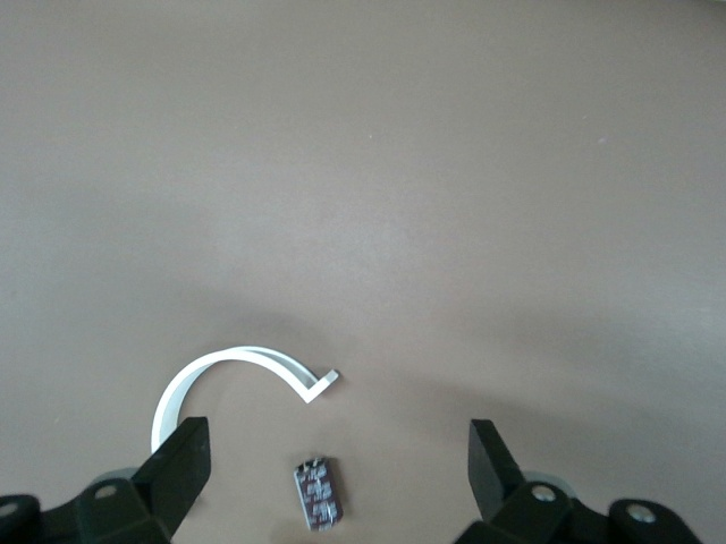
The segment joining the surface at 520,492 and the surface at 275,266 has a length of 30.1 centimeters.
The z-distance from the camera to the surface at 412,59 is 35.4 centimeters.
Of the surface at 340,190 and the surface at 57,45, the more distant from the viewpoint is the surface at 57,45.
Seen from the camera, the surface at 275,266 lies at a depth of 37.7 centimeters.
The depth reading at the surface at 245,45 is 38.5 centimeters.
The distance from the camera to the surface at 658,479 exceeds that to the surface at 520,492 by 20.8 centimeters.
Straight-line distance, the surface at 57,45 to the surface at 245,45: 20.1 centimeters.
